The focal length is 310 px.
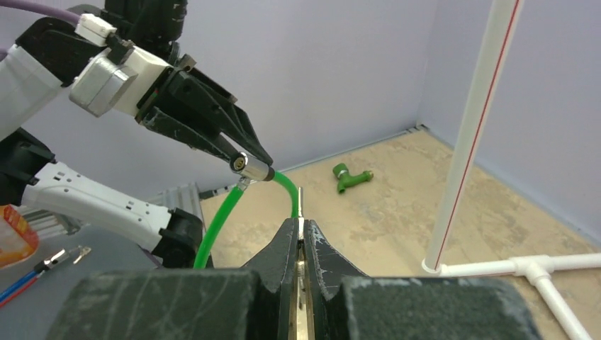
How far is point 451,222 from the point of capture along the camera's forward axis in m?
0.449

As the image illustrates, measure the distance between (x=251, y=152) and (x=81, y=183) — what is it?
326 millimetres

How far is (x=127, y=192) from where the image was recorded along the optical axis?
2.600ft

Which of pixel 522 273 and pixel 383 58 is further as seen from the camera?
pixel 383 58

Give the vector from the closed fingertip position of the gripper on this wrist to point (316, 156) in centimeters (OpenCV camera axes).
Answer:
(3.4, -8.2, 81.0)

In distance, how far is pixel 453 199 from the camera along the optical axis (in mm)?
419

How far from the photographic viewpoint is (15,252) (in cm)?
65.1

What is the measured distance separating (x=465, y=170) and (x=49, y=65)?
1.586 feet

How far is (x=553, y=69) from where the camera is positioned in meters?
0.603

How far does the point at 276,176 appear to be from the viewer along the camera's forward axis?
35.7 cm

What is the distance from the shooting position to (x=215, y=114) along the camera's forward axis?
11.72 inches

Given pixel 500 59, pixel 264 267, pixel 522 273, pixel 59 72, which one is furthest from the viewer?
pixel 522 273

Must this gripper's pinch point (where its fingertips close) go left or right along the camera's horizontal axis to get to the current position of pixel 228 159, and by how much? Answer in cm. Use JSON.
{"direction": "left", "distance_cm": 7.7}

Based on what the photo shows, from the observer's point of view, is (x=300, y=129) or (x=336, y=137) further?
(x=336, y=137)

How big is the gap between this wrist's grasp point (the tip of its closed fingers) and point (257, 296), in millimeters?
113

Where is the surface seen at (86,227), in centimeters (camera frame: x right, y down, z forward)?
(-53.6, 12.9, 74.3)

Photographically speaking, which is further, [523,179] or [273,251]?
[523,179]

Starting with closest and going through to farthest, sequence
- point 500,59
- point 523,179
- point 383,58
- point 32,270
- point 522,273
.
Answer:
point 500,59, point 522,273, point 32,270, point 523,179, point 383,58

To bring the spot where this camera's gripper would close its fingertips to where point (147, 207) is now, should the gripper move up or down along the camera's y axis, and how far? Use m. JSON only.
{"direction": "down", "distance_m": 0.031}

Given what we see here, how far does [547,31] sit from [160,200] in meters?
0.946

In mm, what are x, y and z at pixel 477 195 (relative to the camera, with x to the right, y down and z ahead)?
(408, 50, 728)

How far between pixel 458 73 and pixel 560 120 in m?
0.278

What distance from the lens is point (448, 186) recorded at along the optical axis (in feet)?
1.367

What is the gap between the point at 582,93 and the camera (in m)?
0.570

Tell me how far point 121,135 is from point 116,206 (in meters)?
0.300

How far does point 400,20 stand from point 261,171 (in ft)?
2.317

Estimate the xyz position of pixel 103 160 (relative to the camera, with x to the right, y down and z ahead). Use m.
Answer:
(-0.480, -0.033, 0.723)
